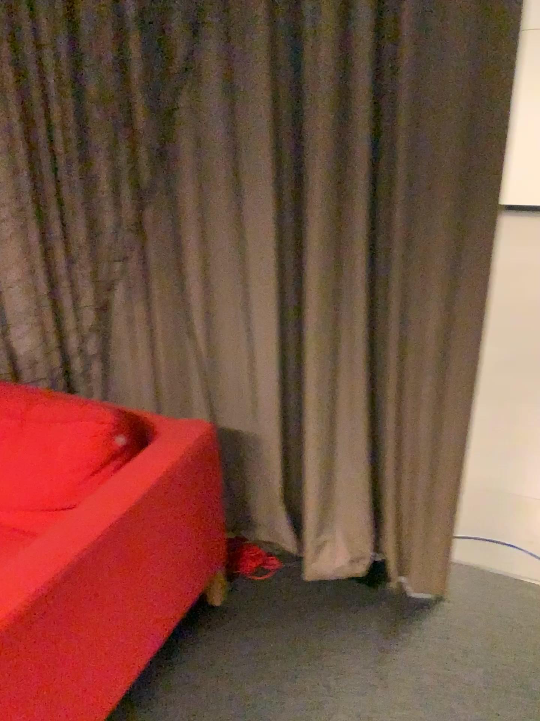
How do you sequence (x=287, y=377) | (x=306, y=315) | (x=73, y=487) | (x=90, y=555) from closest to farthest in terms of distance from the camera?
(x=90, y=555)
(x=73, y=487)
(x=306, y=315)
(x=287, y=377)

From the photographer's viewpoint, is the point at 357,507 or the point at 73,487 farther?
the point at 357,507

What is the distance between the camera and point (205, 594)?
6.23 feet

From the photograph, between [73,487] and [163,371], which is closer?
[73,487]

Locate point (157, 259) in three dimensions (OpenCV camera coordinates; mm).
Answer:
(-330, -277, 1773)

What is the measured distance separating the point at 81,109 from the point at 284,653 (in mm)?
1644

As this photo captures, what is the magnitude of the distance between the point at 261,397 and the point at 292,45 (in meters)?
0.96

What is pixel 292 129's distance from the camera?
5.23 feet

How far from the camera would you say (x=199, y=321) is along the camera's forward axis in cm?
184

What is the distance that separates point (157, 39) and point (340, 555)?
160cm

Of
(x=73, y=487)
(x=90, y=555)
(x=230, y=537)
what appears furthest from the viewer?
(x=230, y=537)

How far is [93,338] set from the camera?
1.92 metres

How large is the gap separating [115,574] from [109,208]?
1.00 metres

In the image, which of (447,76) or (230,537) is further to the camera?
(230,537)

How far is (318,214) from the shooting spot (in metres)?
1.54

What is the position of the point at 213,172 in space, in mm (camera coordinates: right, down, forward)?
(-152, -498, 1648)

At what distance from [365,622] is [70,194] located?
156 centimetres

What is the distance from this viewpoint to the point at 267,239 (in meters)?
1.65

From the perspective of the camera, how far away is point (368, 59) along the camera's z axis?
1.38 meters

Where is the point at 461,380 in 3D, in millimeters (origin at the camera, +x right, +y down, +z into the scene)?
(515, 74, 1599)

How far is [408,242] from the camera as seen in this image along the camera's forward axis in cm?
151

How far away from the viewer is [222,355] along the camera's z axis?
1859mm

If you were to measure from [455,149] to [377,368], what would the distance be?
638 millimetres
